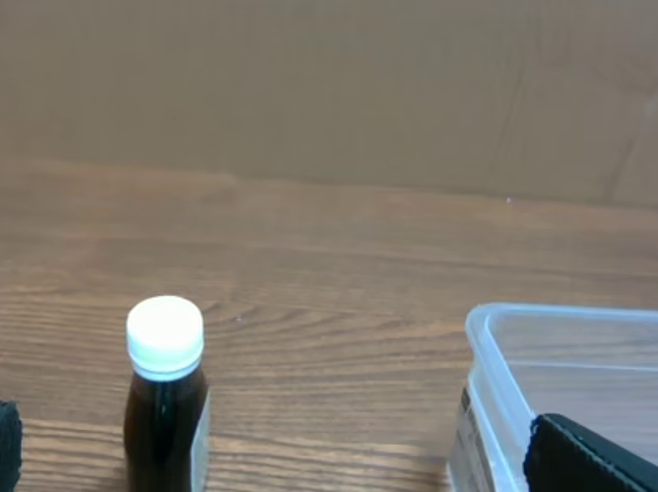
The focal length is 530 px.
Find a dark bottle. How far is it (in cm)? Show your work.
Position in the image: (166, 412)
Endpoints: (126, 415), (208, 415)
Size in the image = 208 - 126 = 82 px
Physical size: about 3.3 cm
Distance = focal length * physical size / size in the image = 530 * 3.3 / 82 = 21.3 cm
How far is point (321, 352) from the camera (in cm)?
36.1
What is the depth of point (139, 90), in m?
0.567
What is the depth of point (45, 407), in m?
0.302
